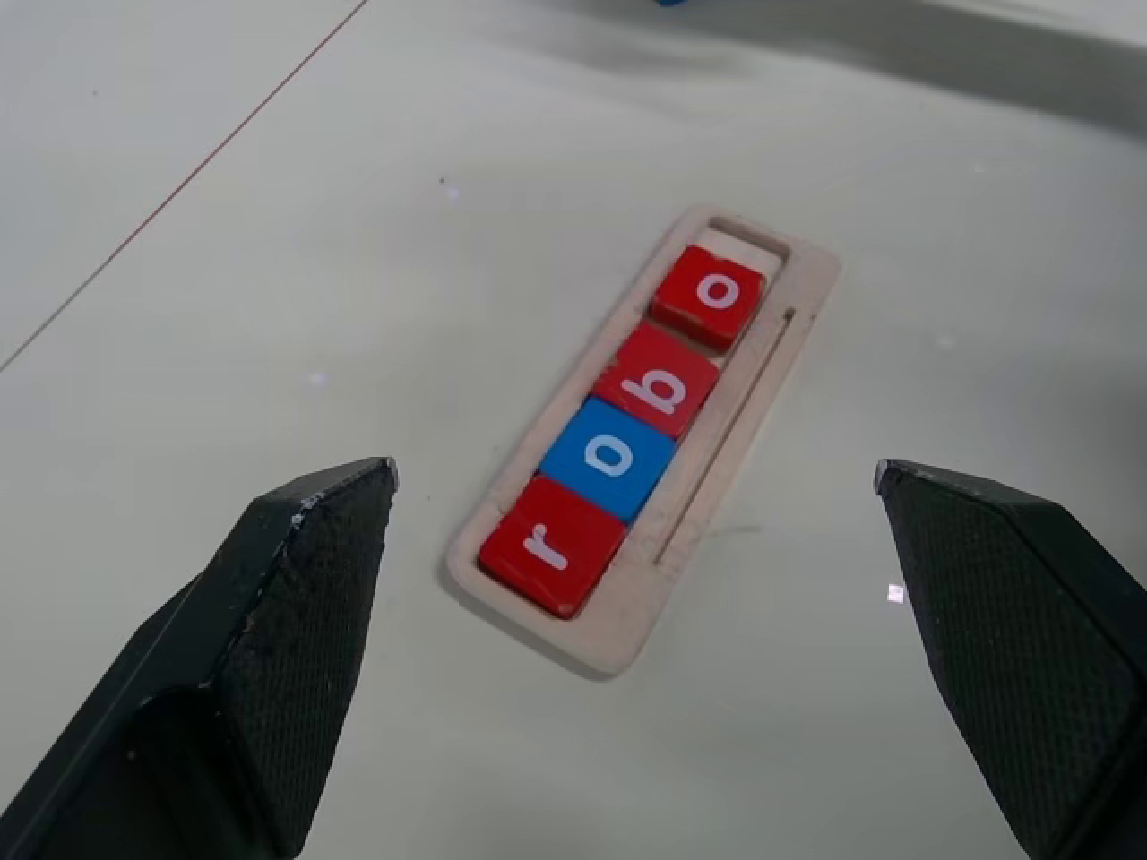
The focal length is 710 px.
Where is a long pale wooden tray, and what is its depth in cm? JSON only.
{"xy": [606, 635], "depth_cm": 18.5}
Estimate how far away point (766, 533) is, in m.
0.20
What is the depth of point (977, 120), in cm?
28.5
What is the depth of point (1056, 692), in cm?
6.6
